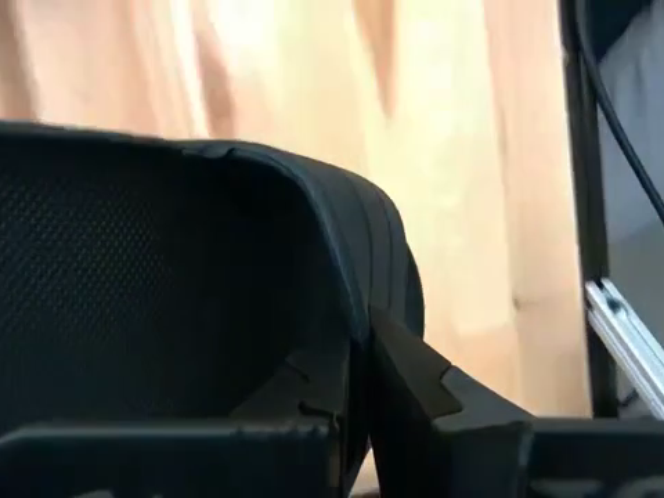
(1) Would you say the point at (454, 126) lies more than 15 cm from where the camera is?
Solution: Yes.
(2) Please report the distance between the lens and the point at (339, 338). (Unit: centimeters)
Solution: 8.7 cm.
(3) Depth estimate for the point at (324, 379), please. (Unit: centimeters)
Solution: 6.9 cm.
(4) If you stretched a string from the point at (100, 125) straight to the point at (339, 338), how long would it be? (Unit: centimeters)
Solution: 23.1 cm.
